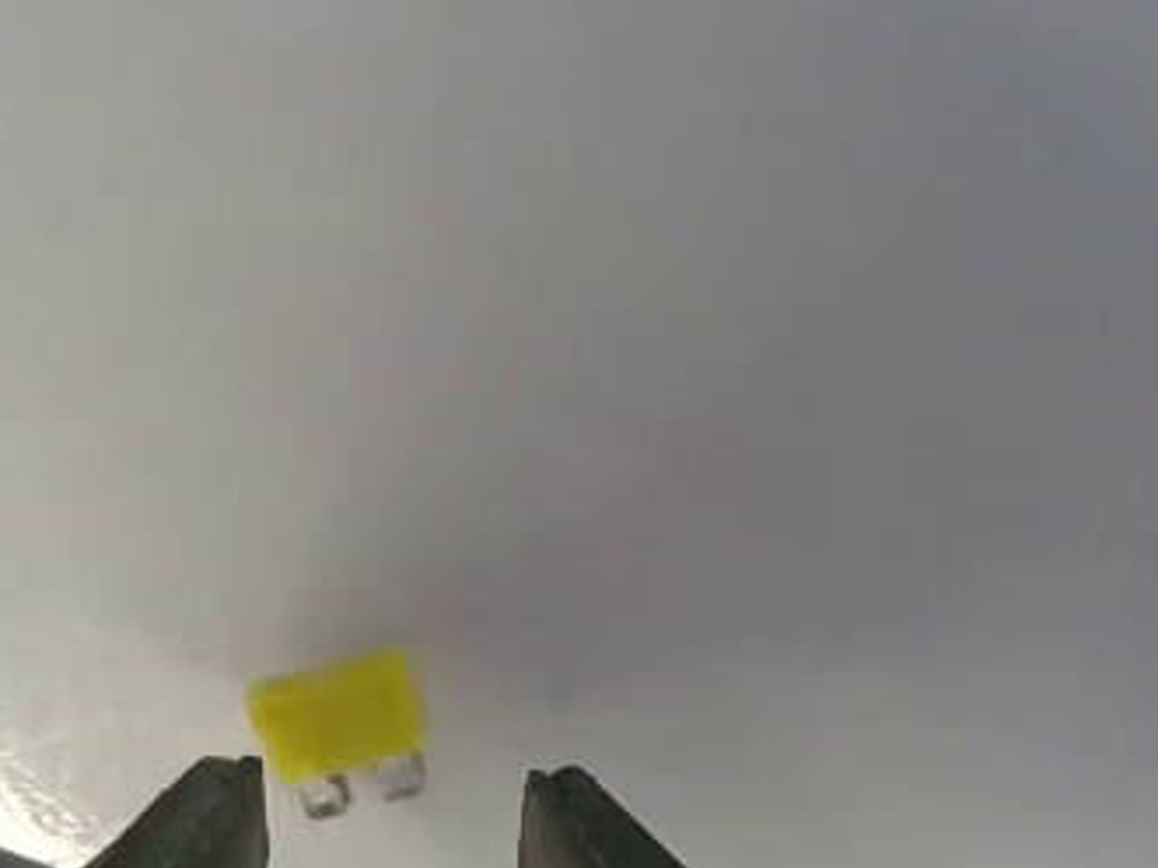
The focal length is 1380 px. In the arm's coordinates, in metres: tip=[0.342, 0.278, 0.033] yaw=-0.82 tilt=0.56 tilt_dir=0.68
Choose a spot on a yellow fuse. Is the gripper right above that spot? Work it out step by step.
Yellow fuse: pixel (330, 722)
Going straight down, the gripper lands at: (362, 728)
Offset right in the picture ≈ -0.004 m
Offset up in the picture ≈ 0.001 m
Picture right, in the arm's axes = (cos(yaw), sin(yaw)) = (cos(-0.82), sin(-0.82)) = (0.682, -0.731)
Picture up, in the arm's axes = (-sin(yaw), cos(yaw)) = (0.731, 0.682)
Move = offset right × picture right + offset up × picture up = -0.004 × (0.682, -0.731) + 0.001 × (0.731, 0.682) = (-0.002, 0.004) m
Target = tip + move = (0.342, 0.278) + (-0.002, 0.004) = (0.340, 0.282) m
Length of the move = √((-0.002)² + 0.004²) = 0.004 m
Lined up (within 0.02 m)? 0.004 < 0.02, so yes
